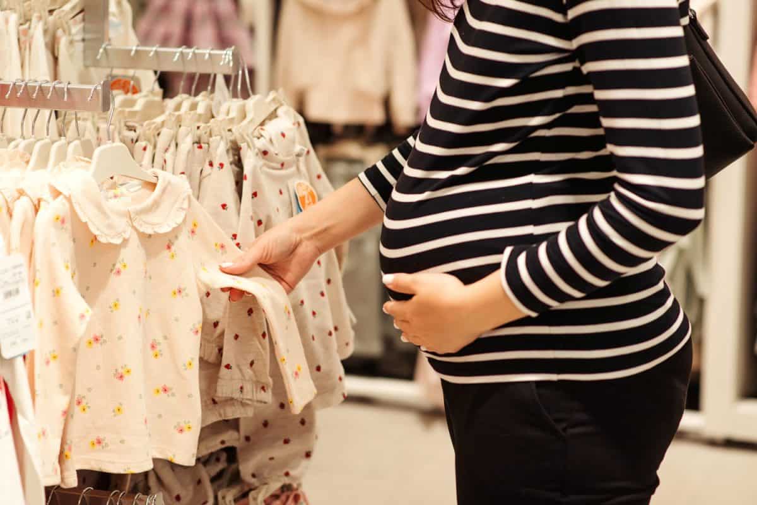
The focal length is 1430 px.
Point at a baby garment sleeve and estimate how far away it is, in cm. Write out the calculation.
Location: (56, 327)
Opposite edges: (52, 485), (58, 198)
Size in the image = √((58 - 52)² + (485 - 198)²) = 287 px
Real size ≈ 30.9 cm
Depth = focal length · real size / size in the image = 1430 · 30.9 / 287 = 154.0 cm
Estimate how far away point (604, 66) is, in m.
1.319
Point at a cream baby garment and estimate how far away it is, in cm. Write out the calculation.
Location: (135, 325)
Opposite edges: (121, 473), (155, 170)
Size in the image = √((155 - 121)² + (473 - 170)²) = 305 px
Real size ≈ 34.9 cm
Depth = focal length · real size / size in the image = 1430 · 34.9 / 305 = 163.6 cm
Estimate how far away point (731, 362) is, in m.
2.844
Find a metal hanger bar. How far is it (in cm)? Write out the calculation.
Location: (165, 60)
Opposite edges: (84, 57), (238, 61)
Size in the image = √((238 - 84)² + (61 - 57)²) = 154 px
Real size ≈ 21.4 cm
Depth = focal length · real size / size in the image = 1430 · 21.4 / 154 = 198.7 cm
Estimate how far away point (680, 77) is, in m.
1.307
